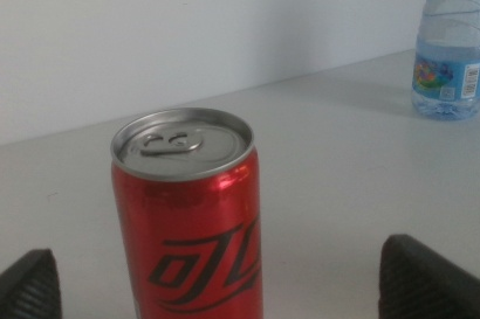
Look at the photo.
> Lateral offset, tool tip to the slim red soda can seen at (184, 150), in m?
left 0.012 m
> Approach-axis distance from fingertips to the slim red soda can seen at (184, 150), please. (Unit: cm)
around 7.9 cm
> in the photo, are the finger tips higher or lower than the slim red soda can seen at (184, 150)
lower
